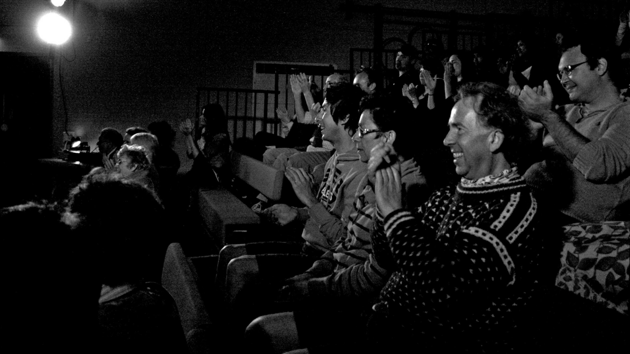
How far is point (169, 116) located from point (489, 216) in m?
7.67

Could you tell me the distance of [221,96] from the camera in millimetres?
8617

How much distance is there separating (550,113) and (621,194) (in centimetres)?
42

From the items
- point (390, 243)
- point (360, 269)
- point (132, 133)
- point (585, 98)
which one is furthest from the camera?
point (132, 133)

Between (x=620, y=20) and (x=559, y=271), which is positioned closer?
(x=559, y=271)

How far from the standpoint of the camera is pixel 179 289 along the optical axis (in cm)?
191

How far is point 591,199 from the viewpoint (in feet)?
7.10

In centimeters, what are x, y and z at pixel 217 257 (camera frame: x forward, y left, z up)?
(309, 56, -46)

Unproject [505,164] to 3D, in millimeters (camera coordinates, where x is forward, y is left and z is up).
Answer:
(1504, -526, 34)

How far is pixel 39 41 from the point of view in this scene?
26.7ft

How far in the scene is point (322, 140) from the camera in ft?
15.8

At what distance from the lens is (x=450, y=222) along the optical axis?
4.91 ft

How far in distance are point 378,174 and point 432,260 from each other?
32 centimetres

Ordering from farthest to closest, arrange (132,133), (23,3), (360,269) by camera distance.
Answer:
(23,3)
(132,133)
(360,269)

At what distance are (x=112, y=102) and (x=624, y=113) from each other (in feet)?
24.6

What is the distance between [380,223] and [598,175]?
933mm

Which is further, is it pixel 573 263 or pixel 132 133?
pixel 132 133

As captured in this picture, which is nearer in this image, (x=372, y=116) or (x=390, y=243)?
(x=390, y=243)

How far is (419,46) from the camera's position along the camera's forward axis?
9.22 meters

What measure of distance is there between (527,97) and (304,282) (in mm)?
1156

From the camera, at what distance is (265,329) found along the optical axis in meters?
1.81

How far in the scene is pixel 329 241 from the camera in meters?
2.43

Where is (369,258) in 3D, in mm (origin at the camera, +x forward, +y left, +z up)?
(1936, -194, -290)
